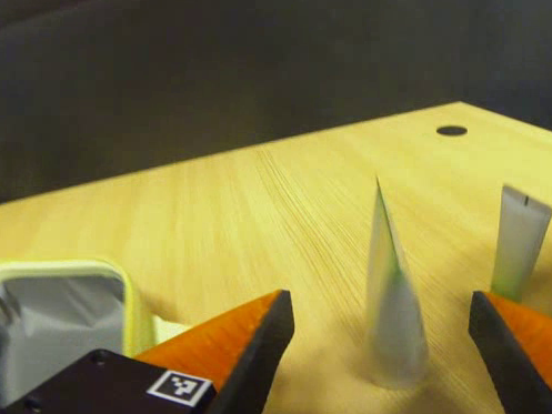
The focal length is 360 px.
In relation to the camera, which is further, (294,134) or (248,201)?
(294,134)

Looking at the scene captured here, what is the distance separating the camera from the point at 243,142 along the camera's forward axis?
0.631 metres

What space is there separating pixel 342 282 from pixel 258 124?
1.294 feet

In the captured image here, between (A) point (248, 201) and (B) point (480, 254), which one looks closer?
(B) point (480, 254)

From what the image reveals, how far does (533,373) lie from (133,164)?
636 mm

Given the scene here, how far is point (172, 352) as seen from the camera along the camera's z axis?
0.108 metres

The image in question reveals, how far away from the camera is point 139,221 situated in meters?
0.477

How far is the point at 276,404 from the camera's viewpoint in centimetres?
21.4

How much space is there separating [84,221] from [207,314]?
1.011ft

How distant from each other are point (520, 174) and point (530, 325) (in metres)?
0.390

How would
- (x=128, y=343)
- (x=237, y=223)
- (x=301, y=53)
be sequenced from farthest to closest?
(x=301, y=53)
(x=237, y=223)
(x=128, y=343)

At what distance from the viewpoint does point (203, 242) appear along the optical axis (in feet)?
1.358

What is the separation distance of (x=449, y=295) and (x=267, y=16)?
1.669ft

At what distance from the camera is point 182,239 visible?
42.7 cm

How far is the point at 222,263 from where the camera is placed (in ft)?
1.232

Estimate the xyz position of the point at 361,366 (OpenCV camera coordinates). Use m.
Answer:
(0.051, 0.133, 0.230)

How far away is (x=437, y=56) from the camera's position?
57.9 cm

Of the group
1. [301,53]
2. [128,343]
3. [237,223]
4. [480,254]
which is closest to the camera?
[128,343]

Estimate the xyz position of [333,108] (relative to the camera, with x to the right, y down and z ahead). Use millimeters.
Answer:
(102, -206, 624)

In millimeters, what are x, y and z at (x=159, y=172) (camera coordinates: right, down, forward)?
(-208, -59, 603)

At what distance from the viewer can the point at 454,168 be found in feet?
1.455

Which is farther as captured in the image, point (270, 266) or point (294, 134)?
point (294, 134)

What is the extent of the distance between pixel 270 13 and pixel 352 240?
1.351 ft
